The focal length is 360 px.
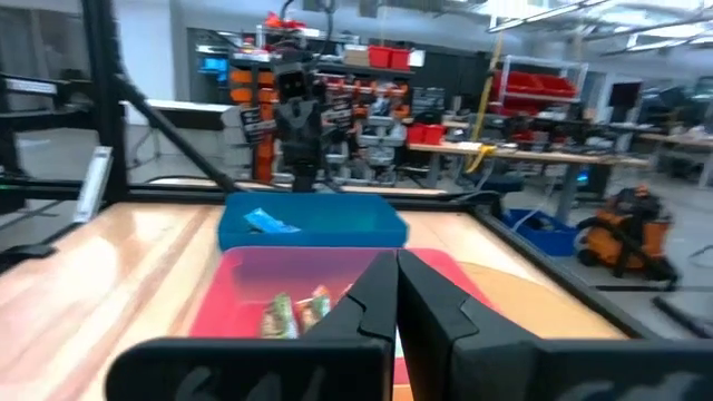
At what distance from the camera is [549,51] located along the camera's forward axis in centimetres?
464.2

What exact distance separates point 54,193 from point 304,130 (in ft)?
1.69

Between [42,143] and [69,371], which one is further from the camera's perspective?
[42,143]

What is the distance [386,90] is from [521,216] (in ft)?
5.14

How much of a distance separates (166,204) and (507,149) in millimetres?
2279

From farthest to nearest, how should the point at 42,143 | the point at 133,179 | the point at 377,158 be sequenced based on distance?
the point at 42,143, the point at 377,158, the point at 133,179

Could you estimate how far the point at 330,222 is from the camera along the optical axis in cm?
63.8

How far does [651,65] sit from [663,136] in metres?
1.10

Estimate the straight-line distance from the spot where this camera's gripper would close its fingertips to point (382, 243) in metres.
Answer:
0.38

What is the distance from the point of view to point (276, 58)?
0.60m

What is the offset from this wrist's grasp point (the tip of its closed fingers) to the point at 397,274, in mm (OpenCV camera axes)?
(-1, -1, -23)

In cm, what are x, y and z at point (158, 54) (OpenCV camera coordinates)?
(-231.4, -171.2, 414.6)

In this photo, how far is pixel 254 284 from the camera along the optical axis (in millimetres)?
410

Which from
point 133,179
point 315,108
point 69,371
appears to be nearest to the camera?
point 69,371

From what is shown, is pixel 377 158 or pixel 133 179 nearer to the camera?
pixel 133 179

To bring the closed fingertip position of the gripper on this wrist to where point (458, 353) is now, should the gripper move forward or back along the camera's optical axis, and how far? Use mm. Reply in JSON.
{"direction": "back", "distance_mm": 55}

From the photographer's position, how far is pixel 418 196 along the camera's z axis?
2.735ft

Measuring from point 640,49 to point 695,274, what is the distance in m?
3.46

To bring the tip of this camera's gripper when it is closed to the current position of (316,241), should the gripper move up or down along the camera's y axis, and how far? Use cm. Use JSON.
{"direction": "down", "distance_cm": 3.1}

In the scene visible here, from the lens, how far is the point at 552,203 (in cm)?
344.7

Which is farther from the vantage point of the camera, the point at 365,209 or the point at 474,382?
the point at 365,209

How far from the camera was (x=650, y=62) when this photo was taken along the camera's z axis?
464.6 cm

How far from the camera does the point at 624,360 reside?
3.3cm

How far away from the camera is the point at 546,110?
376.1 centimetres

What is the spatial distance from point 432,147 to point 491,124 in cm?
97.8

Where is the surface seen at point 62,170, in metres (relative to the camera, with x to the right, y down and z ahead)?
(-2.476, -0.256, 2.989)

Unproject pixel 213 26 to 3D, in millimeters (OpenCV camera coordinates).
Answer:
(-1703, -2063, 4206)
